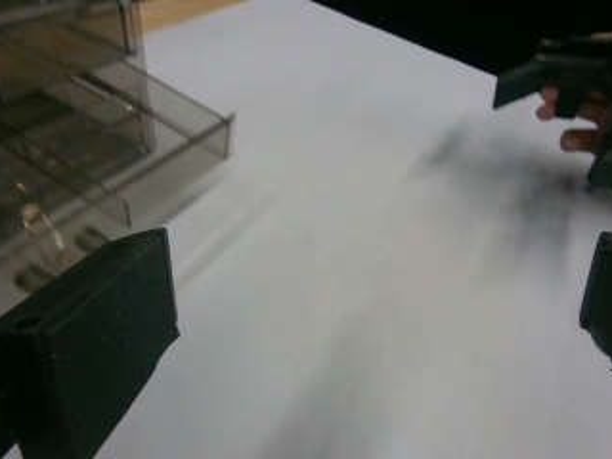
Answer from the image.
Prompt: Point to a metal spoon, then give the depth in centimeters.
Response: I don't see the metal spoon anywhere in the frame.

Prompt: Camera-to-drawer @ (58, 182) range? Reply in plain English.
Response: Roughly 23.5 cm from the viewpoint.

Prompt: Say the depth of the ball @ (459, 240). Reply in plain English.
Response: I'd need a view that shows the ball, and this one doesn't.

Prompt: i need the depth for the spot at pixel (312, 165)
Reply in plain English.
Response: About 32.1 cm.

